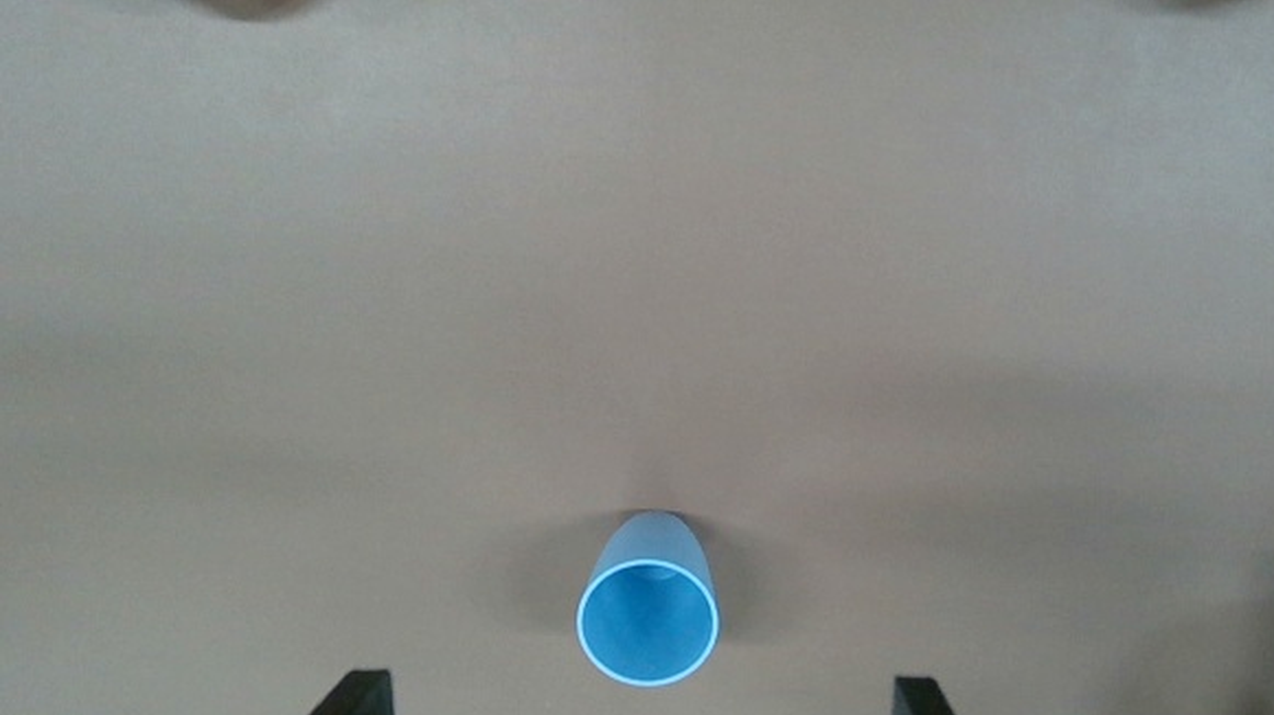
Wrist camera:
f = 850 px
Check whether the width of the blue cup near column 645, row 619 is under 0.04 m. No.
